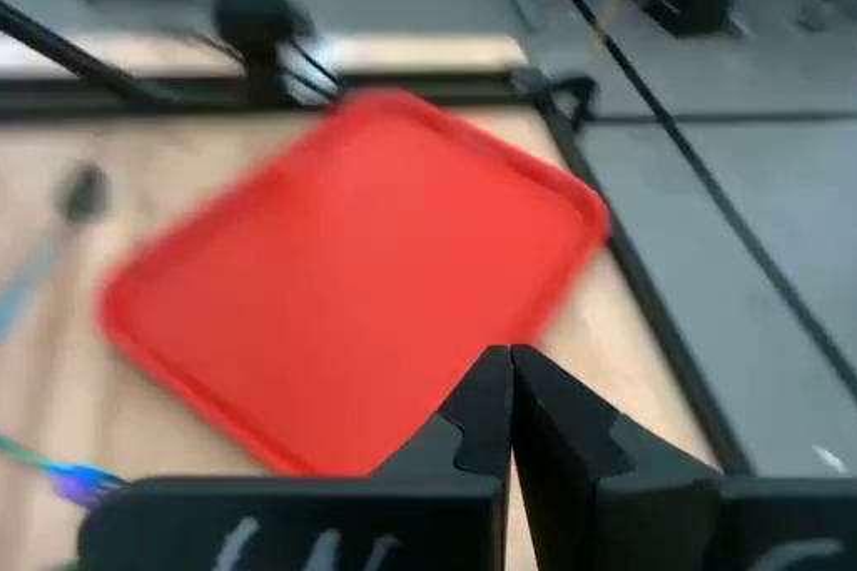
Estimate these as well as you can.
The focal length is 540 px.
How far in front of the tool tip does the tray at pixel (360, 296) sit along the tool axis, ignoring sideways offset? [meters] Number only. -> 0.375
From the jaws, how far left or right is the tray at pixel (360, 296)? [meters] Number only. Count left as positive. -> 0.100
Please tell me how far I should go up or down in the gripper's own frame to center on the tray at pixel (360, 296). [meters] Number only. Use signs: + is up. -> -0.144
